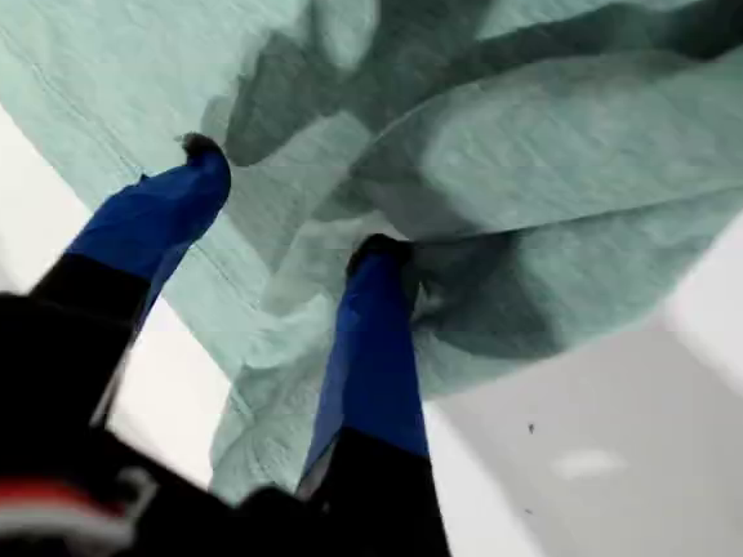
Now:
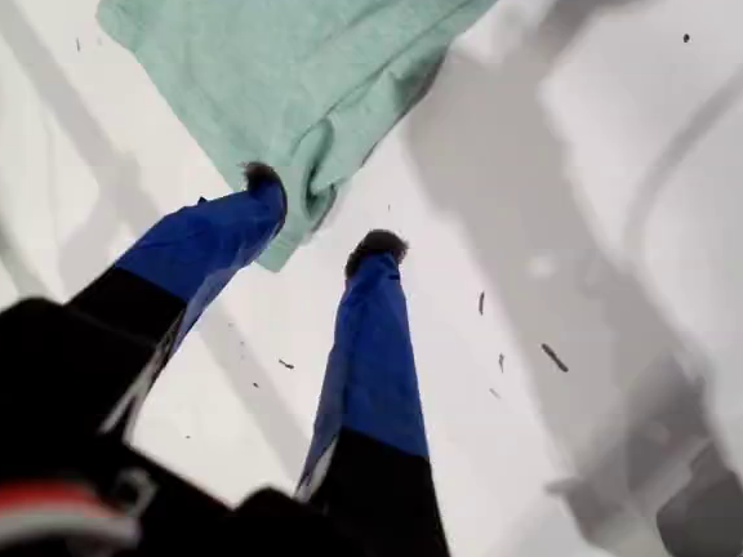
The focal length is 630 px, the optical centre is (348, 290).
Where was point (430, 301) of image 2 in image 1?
[508, 537]
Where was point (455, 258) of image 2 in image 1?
[562, 500]
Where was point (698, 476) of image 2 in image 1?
out of view
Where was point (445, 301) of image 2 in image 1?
[537, 545]
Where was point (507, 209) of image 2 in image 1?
[684, 462]
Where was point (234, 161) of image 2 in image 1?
hidden
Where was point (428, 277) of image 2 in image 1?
[507, 510]
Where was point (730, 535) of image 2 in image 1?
out of view
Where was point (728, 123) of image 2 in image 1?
out of view
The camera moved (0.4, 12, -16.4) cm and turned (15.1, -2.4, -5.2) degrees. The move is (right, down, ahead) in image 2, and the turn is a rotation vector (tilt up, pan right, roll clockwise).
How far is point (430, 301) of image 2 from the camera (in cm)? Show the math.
Match in image 1: (508, 537)
Lens distortion: small
With the camera's turn undone = (508, 537) rotated by (-15.1, 2.4, 5.2) degrees = (530, 779)
Parallax in y = 779 - 301 = 478 px
Pixels from centre = 779 - 290 = 489 px
Depth = (focal length * move down - pixels from centre * move ahead) / parallax = (630 * 12 - 489 * (-16.4)) / 478 = (7560 - (-8019.6)) / 478 = 15579.6 / 478 = 32.6 cm
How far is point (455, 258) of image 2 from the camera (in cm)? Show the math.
Match in image 1: (562, 500)
Lens distortion: small
With the camera's turn undone = (562, 500) rotated by (-15.1, 2.4, 5.2) degrees = (594, 737)
Parallax in y = 737 - 258 = 479 px
Pixels from centre = 737 - 290 = 447 px
Depth = (focal length * move down - pixels from centre * move ahead) / parallax = (630 * 12 - 447 * (-16.4)) / 479 = (7560 - (-7330.8)) / 479 = 14890.8 / 479 = 31.1 cm
